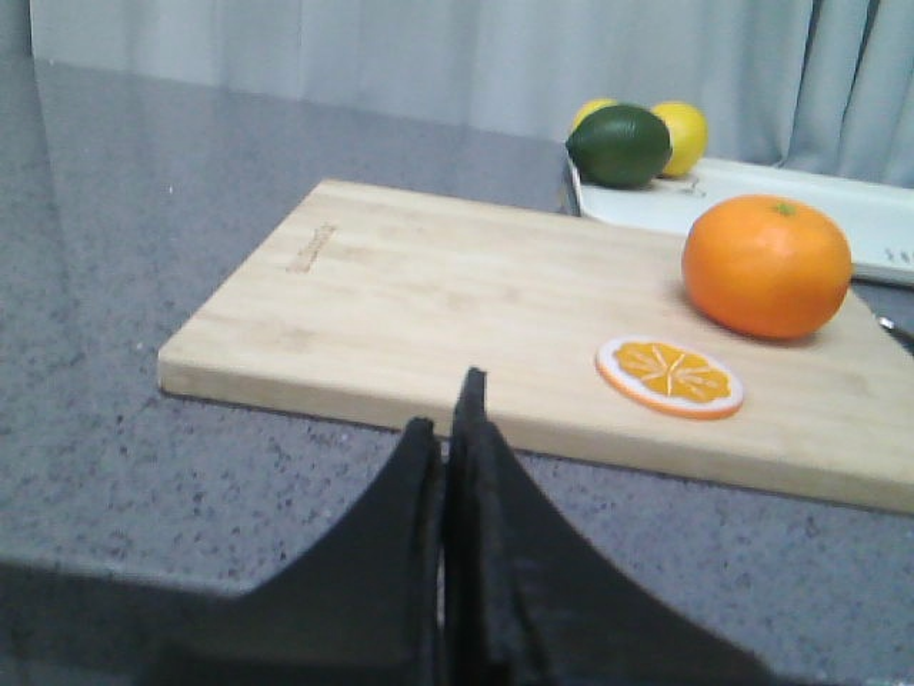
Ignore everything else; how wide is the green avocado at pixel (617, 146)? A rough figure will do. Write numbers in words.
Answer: seventy-eight millimetres
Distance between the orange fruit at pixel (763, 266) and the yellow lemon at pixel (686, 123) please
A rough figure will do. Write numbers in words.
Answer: three hundred fifty-five millimetres
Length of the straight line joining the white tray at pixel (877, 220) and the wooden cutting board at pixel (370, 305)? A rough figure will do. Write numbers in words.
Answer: five hundred seventeen millimetres
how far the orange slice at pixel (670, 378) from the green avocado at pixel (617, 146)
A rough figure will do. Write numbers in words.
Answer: three hundred thirty-seven millimetres
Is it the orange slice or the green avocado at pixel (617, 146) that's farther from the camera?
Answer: the green avocado
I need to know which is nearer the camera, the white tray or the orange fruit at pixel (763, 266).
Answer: the orange fruit
